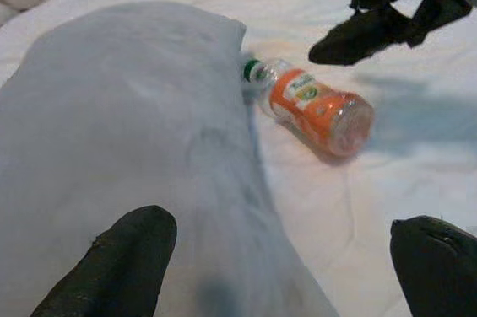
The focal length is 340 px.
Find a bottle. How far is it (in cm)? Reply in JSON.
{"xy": [318, 103], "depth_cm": 31.1}
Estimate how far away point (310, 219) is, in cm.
30.9
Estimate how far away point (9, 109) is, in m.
0.241
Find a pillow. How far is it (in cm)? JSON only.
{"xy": [132, 166], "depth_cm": 18.6}
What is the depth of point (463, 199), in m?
0.300
